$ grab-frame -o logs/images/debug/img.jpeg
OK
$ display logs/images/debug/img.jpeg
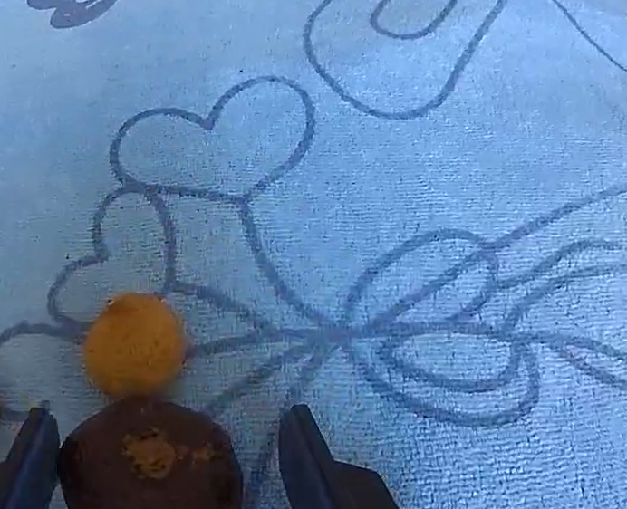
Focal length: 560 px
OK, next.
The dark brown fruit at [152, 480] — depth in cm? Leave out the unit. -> 10.6
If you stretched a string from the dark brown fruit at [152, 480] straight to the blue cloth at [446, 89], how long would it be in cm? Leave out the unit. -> 18.1
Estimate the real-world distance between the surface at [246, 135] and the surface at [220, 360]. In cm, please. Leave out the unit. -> 8.7
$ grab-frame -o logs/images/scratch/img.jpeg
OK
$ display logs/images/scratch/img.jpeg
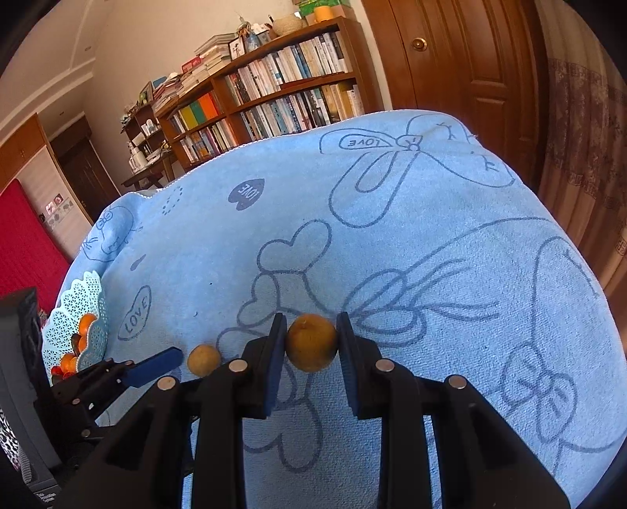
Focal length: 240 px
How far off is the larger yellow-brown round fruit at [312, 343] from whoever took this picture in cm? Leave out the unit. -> 10.7
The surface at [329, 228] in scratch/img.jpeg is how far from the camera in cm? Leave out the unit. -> 22.9
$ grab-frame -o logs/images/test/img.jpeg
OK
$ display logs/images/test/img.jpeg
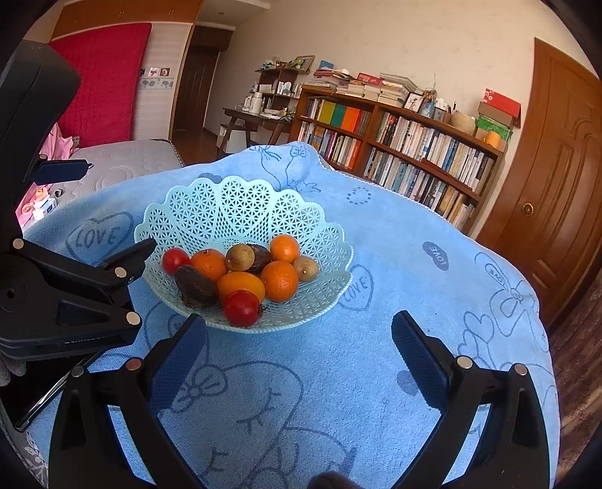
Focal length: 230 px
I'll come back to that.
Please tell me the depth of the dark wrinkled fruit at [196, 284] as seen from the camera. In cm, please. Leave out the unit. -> 16.6
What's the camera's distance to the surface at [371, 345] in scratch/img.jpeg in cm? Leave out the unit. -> 9.3
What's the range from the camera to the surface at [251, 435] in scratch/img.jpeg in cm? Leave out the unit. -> 12.3
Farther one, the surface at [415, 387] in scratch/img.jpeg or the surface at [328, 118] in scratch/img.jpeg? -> surface at [328, 118] in scratch/img.jpeg
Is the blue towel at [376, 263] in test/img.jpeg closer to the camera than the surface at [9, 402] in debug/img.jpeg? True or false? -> false
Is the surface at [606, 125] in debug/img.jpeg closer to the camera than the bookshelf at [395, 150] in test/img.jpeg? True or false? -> true
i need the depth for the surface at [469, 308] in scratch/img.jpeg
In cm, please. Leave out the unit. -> 13.7
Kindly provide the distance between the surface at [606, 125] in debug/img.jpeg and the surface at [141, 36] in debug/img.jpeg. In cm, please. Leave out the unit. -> 21.4
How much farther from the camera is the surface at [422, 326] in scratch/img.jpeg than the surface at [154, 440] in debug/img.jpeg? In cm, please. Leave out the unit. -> 3.2
